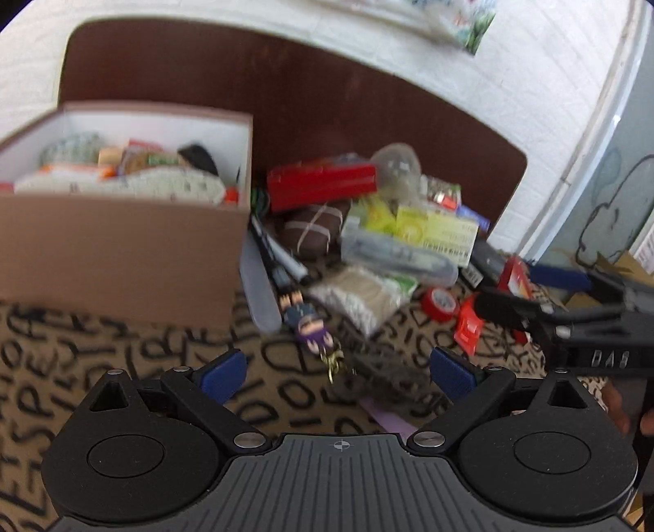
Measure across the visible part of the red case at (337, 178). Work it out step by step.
Actual span ≈ 13.6 cm
Opposite edges: (268, 191), (375, 171)
Span in pixels = √((375 − 268)² + (191 − 171)²) = 109 px
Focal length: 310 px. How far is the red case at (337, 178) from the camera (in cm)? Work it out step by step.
Distance from the camera = focal length × actual span ÷ span in pixels = 310 × 13.6 ÷ 109 = 38.7 cm
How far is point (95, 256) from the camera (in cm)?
16.0
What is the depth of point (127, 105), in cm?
28.8
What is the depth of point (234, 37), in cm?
29.3
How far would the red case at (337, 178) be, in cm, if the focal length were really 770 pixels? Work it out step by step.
Distance from the camera = focal length × actual span ÷ span in pixels = 770 × 13.6 ÷ 109 = 96.1 cm
